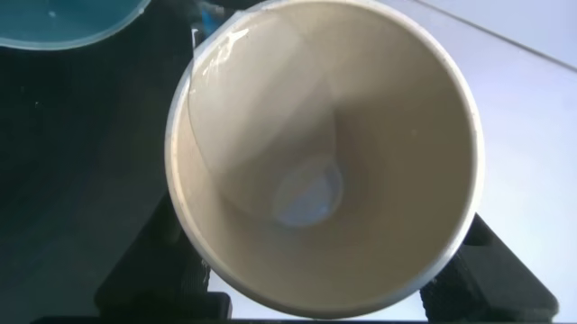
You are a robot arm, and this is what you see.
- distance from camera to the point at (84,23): 9.1 cm
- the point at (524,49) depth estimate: 31.3 cm
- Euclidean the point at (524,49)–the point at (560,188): 15.7 cm
